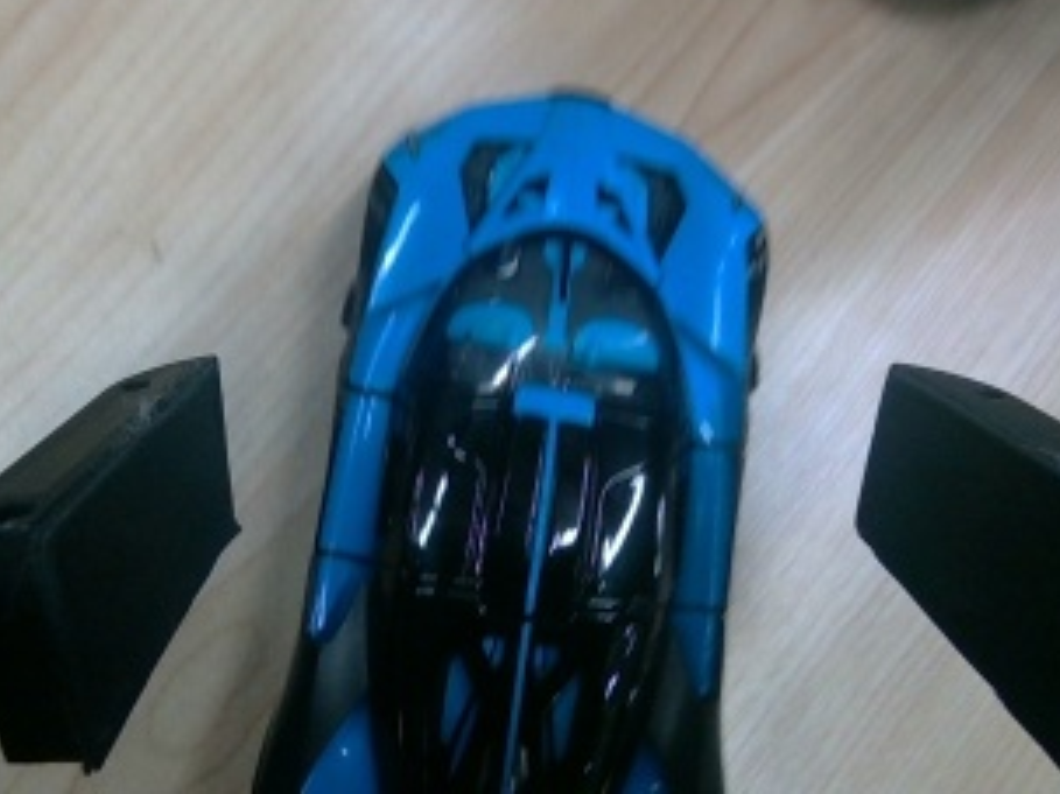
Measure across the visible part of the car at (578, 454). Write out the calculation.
Physical size ≈ 6.2 cm
Edges: (335, 433), (739, 468)
Apparent size = √((739 - 335)² + (468 - 433)²) = 406 px
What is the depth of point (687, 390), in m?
0.116
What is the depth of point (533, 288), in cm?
12.0
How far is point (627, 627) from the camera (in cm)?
10.4
